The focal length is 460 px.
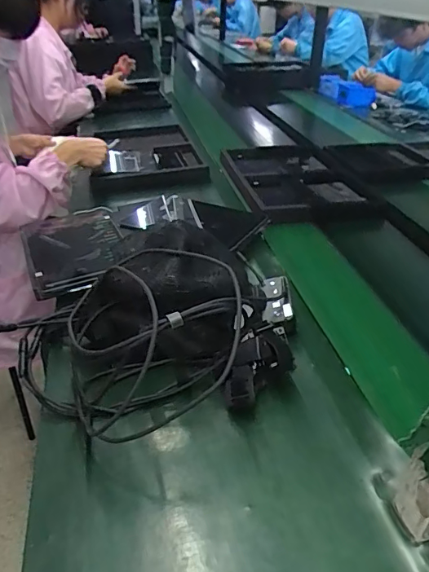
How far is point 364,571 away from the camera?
403 mm

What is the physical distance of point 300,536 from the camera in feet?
1.421

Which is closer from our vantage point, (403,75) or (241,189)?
(241,189)

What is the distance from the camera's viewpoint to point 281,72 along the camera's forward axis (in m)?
2.289

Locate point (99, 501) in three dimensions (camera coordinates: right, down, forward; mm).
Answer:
(-117, 219, 466)

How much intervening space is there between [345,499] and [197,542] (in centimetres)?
15.2

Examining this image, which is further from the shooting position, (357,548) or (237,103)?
(237,103)

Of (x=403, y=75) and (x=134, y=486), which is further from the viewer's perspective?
(x=403, y=75)

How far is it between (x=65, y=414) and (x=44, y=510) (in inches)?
4.84

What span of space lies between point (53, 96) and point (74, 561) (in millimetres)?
1652

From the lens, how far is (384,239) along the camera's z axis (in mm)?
1042

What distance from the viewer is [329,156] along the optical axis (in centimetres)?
133.0

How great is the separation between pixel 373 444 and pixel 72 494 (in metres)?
0.325

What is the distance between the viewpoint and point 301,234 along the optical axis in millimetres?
842

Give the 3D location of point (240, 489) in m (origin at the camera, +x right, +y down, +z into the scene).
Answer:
(0.027, 0.211, 0.476)

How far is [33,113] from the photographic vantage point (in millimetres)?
1794

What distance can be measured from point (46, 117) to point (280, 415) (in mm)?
1684

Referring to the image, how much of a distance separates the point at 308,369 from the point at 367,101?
5.224 ft

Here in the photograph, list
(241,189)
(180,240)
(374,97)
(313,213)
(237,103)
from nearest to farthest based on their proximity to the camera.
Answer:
(180,240) → (313,213) → (241,189) → (374,97) → (237,103)

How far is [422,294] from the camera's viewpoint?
43.26 inches

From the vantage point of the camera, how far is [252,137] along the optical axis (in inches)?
79.93

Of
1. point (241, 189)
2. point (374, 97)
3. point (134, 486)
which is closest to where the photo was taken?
point (134, 486)

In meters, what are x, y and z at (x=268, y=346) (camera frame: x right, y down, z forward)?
(0.068, 0.076, 0.575)
